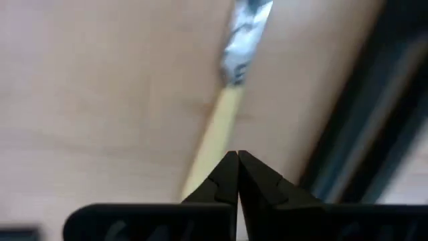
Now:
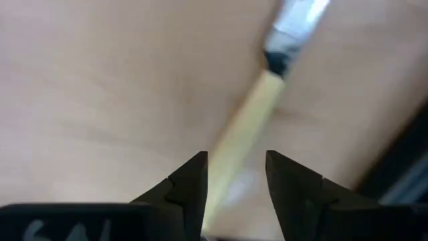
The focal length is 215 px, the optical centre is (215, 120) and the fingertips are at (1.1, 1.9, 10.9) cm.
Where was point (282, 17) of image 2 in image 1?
[230, 41]
